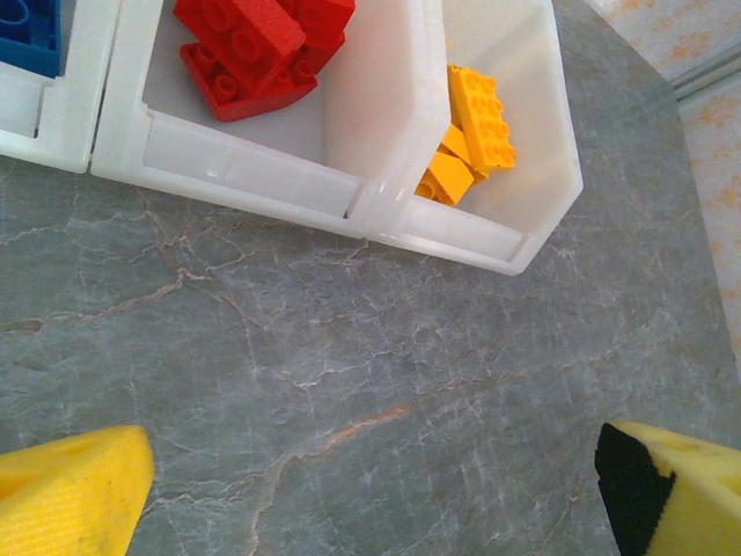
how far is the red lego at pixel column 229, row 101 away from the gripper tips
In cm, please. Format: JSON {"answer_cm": 17.7}
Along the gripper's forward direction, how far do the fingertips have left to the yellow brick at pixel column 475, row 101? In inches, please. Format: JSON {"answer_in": 9.2}
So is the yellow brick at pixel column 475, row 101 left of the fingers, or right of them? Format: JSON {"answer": "right"}
